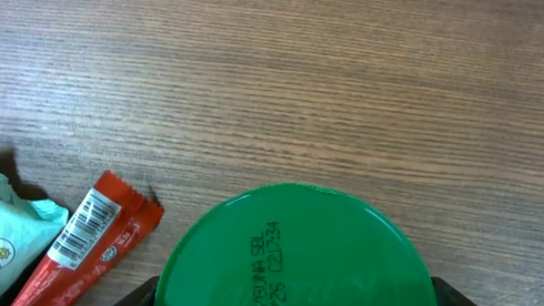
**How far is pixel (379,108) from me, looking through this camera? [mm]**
186 millimeters

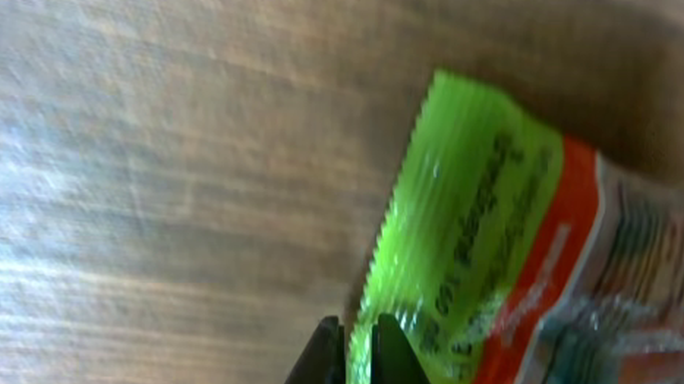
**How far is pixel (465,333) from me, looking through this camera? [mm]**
99 millimeters

